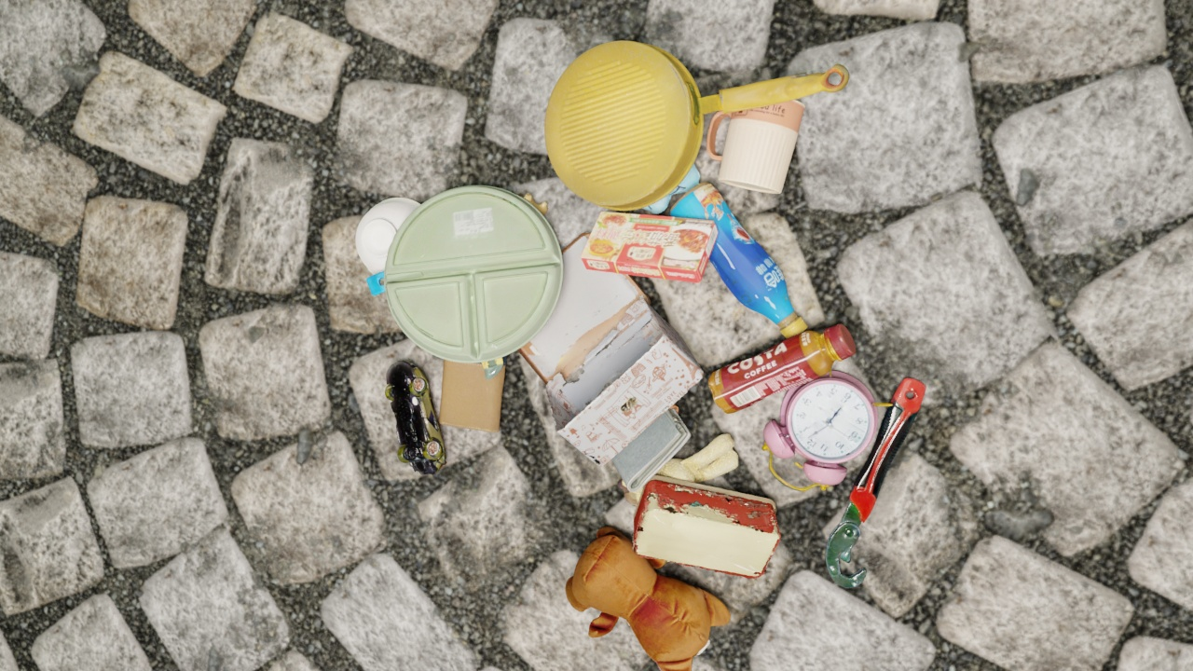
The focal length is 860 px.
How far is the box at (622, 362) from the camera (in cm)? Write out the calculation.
Endpoints: (563, 250), (687, 393)
Real size ≈ 23.8 cm
Apparent size = √((687 − 563)² + (393 − 250)²) = 189 px
Depth = focal length × real size ÷ apparent size = 860 × 23.8 ÷ 189 = 108.3 cm
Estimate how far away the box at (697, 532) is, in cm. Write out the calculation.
Endpoints: (636, 512), (778, 542)
Real size ≈ 17.6 cm
Apparent size = √((778 − 636)² + (542 − 512)²) = 145 px
Depth = focal length × real size ÷ apparent size = 860 × 17.6 ÷ 145 = 104.4 cm
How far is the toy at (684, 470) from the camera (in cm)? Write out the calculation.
Endpoints: (626, 499), (734, 444)
Real size ≈ 15.3 cm
Apparent size = √((734 − 626)² + (499 − 444)²) = 121 px
Depth = focal length × real size ÷ apparent size = 860 × 15.3 ÷ 121 = 108.7 cm
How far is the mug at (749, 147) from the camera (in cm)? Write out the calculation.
Endpoints: (706, 146), (795, 146)
Real size ≈ 10.8 cm
Apparent size = 795 − 706 = 89 px
Depth = focal length × real size ÷ apparent size = 860 × 10.8 ÷ 89 = 104.4 cm
